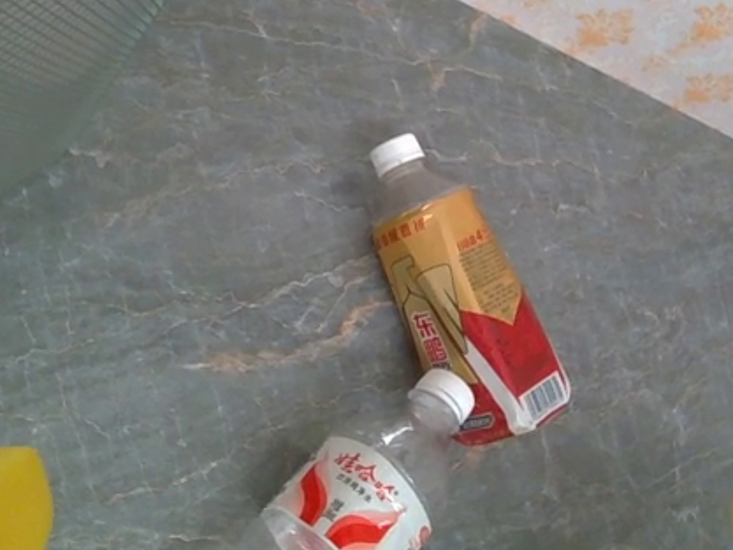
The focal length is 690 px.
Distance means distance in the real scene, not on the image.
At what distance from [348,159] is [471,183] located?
0.100m

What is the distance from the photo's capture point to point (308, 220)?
409 millimetres

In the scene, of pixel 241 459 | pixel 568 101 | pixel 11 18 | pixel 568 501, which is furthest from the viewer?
pixel 568 101

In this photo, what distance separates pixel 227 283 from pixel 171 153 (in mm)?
77

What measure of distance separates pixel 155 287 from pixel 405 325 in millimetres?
152

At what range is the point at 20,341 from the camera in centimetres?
31.6

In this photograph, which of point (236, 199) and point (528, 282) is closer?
point (236, 199)

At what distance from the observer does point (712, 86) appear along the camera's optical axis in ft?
2.056

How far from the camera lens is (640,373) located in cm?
53.1

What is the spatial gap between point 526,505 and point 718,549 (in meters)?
0.195

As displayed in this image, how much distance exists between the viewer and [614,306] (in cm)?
53.5

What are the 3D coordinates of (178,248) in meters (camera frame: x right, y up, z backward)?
(-0.098, 0.014, -0.364)

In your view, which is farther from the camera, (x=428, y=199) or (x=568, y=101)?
(x=568, y=101)

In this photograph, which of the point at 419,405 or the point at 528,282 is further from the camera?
the point at 528,282

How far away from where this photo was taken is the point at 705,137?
67.4 cm

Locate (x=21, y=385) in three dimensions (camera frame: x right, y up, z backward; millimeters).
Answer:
(-152, -49, -312)

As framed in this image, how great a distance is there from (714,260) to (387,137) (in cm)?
35.6

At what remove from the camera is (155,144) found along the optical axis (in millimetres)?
370

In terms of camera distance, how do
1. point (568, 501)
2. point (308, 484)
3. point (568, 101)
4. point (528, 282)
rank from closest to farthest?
point (308, 484), point (568, 501), point (528, 282), point (568, 101)

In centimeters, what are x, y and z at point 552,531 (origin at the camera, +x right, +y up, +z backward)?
(11.9, -16.2, -44.7)

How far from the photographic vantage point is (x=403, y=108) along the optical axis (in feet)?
1.544

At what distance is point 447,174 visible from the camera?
18.76 inches

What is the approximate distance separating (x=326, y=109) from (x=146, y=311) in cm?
17.3
